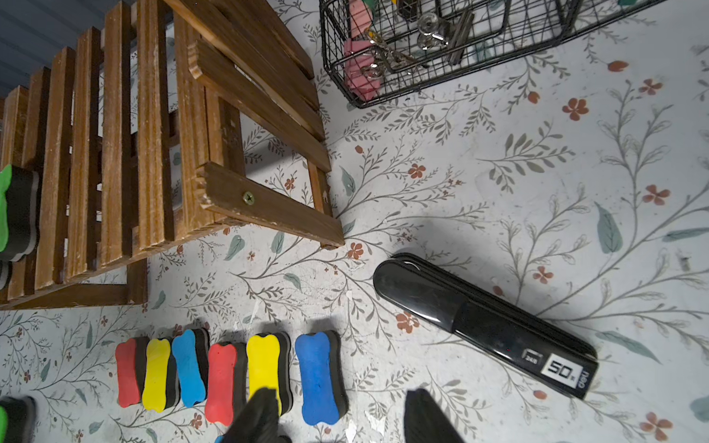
Q: Estimate the camera's range to the point at 223,175. Use mm. Tell me briefly.
A: The camera depth at the point at 223,175 is 170 millimeters.
Q: Length of the straight line joining the point at 161,300 and the point at 621,104 (mm)? Use a full sentence.
A: The real-world distance between the point at 161,300 and the point at 621,104 is approximately 500 millimeters.
Q: how much behind the point at 161,167 is the point at 621,104
Use mm. Use a full sentence.
A: Taking the point at 161,167 as the reference, the point at 621,104 is farther away by 41 millimeters.
Q: How much farther from the viewer is the point at 161,300 than the point at 189,203 (mm)? Use a full sentence.
A: Depth-wise, the point at 161,300 exceeds the point at 189,203 by 200 millimeters.
